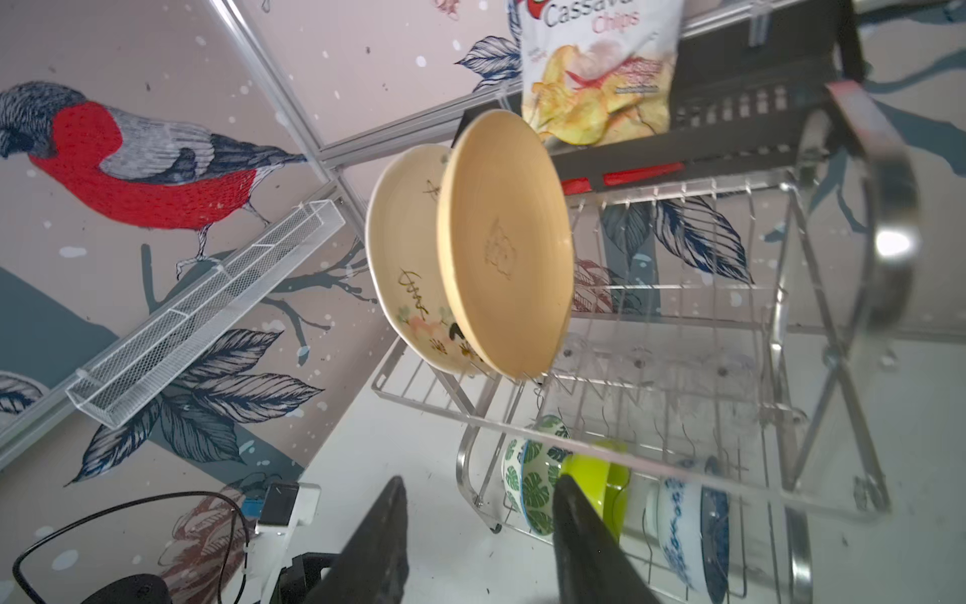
what's the forward distance to the pale yellow plate @ (501, 221) from the fingertips along the gripper's axis
[A] 5 inches
[B] 9 inches
-> B
Looking at the image, does the blue-patterned bowl @ (686, 512) sit to the right of the end effector?
[A] Yes
[B] No
-> A
Does the direction the gripper faces take it within 0.39 inches of the pale yellow plate @ (501, 221)?
[A] Yes
[B] No
-> B
What's the remaining forward stroke to the blue-patterned bowl @ (686, 512)?
-> 5 inches
